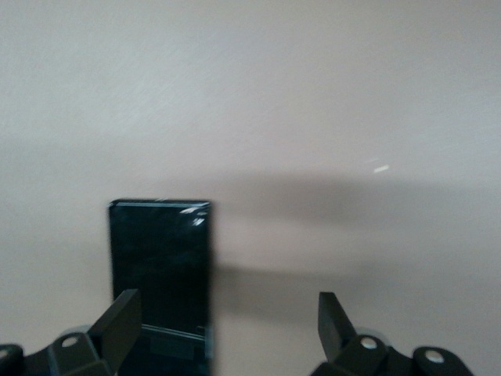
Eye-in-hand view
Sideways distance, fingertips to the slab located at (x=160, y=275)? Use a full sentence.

Seen from the wrist camera, the slab located at (x=160, y=275) is offset from the fingertips by 0.058 m left.

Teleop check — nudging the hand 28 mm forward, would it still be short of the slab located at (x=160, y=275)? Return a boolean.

true

